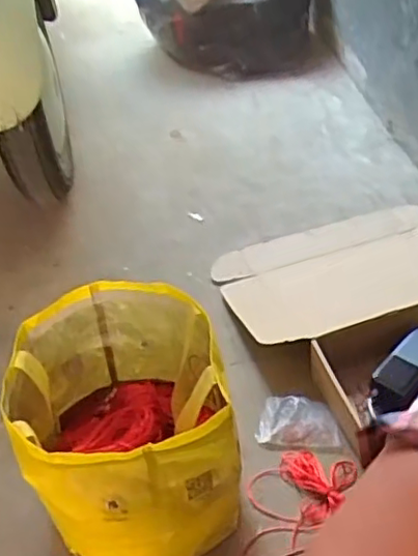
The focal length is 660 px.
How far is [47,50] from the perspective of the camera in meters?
1.45

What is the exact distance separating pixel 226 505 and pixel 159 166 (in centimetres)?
83.2

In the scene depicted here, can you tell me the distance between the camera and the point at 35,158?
1162mm

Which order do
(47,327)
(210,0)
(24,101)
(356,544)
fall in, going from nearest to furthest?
(356,544) < (47,327) < (24,101) < (210,0)

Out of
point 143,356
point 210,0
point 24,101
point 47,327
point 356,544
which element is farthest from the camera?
point 210,0

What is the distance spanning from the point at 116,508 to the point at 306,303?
51.7 cm

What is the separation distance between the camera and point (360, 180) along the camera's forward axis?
129.7cm

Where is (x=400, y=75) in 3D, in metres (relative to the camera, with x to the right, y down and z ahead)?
(0.383, -0.405, 1.308)

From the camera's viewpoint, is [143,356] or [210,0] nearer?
[143,356]

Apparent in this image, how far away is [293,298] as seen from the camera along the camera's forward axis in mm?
1081

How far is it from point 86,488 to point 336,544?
16.90 inches

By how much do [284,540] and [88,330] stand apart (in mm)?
348

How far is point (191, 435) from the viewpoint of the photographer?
61.5 cm

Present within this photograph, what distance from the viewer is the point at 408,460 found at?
0.32 meters

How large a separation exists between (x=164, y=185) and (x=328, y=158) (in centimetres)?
34.1

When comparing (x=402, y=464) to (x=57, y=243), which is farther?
(x=57, y=243)

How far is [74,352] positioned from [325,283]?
0.47 meters

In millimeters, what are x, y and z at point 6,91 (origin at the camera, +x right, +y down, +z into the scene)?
(-326, -302, 1099)

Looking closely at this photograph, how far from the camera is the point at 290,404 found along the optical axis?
907mm

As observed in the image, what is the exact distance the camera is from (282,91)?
1.59 m

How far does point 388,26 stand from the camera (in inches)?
50.39

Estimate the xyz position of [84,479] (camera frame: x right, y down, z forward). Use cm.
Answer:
(-12.4, 20.2, 65.6)
